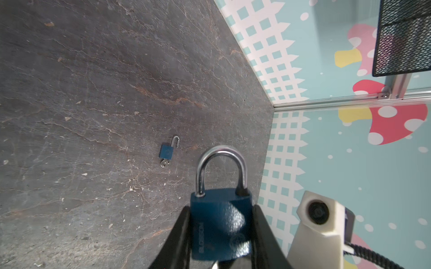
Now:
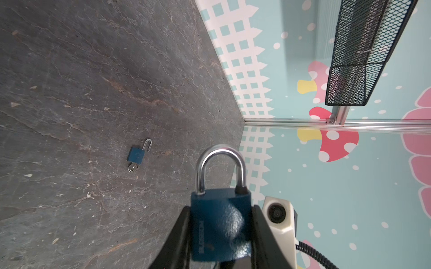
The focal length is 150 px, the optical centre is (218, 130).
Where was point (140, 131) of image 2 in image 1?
[167, 129]
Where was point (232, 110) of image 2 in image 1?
[259, 97]
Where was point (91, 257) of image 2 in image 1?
[139, 240]
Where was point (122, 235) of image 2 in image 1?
[162, 222]
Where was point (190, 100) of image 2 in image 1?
[212, 93]
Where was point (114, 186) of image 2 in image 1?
[150, 180]
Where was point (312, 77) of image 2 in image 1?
[353, 45]
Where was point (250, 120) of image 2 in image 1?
[280, 105]
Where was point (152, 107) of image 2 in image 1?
[176, 105]
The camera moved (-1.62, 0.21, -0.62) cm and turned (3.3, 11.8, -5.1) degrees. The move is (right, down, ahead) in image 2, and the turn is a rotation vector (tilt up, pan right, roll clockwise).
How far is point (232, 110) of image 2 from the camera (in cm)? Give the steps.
In image 1: (259, 97)
Lens distortion: small
Corrected for the turn = (259, 97) rotated by (-3.3, -11.8, 5.1) degrees = (229, 109)
Shift in x = 229 − 232 = -3 px, too small to triangulate
Depth ≈ 68.6 cm
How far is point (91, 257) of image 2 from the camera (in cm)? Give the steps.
In image 1: (139, 240)
Lens distortion: small, but non-square pixels can throw off triangulation
Depth ≈ 23.1 cm
